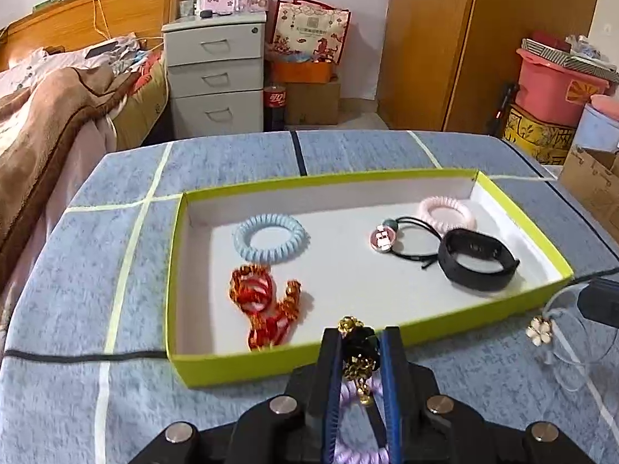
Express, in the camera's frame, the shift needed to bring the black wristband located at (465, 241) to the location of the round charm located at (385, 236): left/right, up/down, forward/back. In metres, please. left 0.06, up 0.00 and back 0.00
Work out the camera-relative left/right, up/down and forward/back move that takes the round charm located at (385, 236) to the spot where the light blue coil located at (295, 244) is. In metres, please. left 0.07, down 0.01 and back 0.01
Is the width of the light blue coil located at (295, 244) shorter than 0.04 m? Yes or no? no
